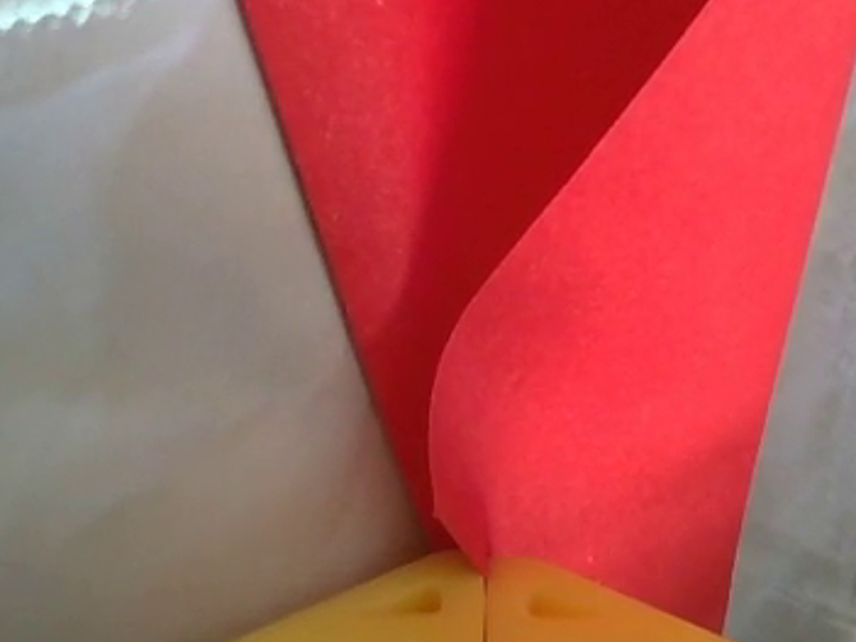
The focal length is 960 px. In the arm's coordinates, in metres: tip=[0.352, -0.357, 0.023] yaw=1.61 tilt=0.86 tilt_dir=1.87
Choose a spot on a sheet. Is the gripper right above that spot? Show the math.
Sheet: at (569, 28)
Where the gripper would land: (452, 583)
Error right in the image ≈ 0.012 m
Error up in the image ≈ 0.054 m
Image right, in the arm's axes = (cos(yaw), sin(yaw)) = (cos(1.61), sin(1.61)) = (-0.039, 0.999)
Image up, in the arm's axes = (-sin(yaw), cos(yaw)) = (-0.999, -0.039)
Move = error right × image right + error up × image up = 0.012 × (-0.039, 0.999) + 0.054 × (-0.999, -0.039) = (-0.054, 0.010) m
Goal = tip + move = (0.352, -0.357) + (-0.054, 0.010) = (0.298, -0.347) m
Length of the move = √((-0.054)² + 0.010²) = 0.055 m
Lined up (within 0.02 m)? 0.055 ≥ 0.02, so no
